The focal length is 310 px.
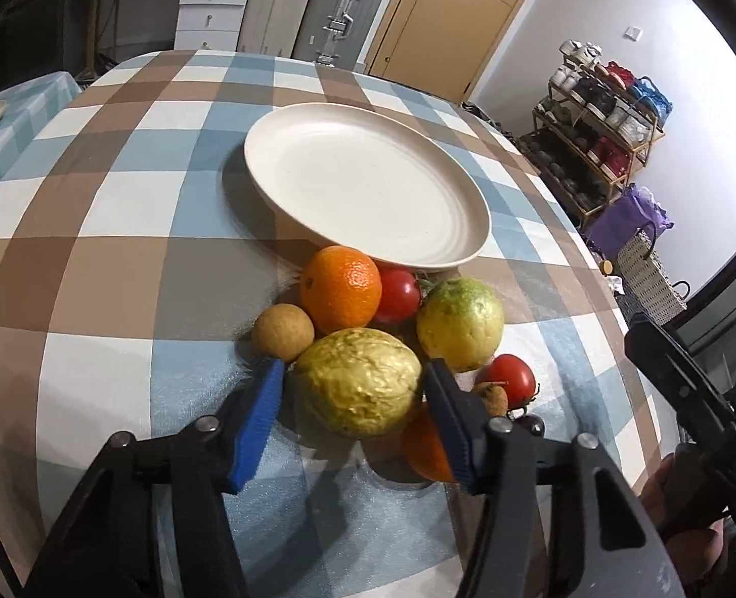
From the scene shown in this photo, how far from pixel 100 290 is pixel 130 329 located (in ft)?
0.101

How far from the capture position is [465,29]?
1564 millimetres

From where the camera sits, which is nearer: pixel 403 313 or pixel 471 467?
pixel 471 467

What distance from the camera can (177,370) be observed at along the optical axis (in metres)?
0.118

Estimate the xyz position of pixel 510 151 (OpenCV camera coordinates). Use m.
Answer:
(0.257, -0.258, 0.468)

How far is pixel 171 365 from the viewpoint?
119 mm

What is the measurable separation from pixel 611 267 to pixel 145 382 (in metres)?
0.969

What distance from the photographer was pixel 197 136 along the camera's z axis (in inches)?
8.03

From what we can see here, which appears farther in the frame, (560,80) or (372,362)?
(560,80)

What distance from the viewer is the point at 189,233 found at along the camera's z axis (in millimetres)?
157

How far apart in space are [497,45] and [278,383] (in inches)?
108.68

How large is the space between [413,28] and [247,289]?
92.81 inches

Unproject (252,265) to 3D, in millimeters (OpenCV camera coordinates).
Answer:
(-64, -18, 163)

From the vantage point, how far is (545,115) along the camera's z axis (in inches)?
50.90

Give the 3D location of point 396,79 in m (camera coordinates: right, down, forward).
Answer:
(0.233, -1.640, 1.909)

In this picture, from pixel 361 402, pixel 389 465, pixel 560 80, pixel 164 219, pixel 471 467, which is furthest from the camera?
pixel 560 80

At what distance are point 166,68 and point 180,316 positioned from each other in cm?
37.8

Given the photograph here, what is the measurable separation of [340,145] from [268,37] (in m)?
1.497

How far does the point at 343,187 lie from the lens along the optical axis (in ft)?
0.729

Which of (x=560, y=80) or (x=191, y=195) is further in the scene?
(x=560, y=80)

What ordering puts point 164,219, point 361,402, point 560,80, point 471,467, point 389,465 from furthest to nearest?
point 560,80 > point 164,219 > point 389,465 > point 361,402 > point 471,467

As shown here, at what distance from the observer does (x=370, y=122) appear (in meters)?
0.270

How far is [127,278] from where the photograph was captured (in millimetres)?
128
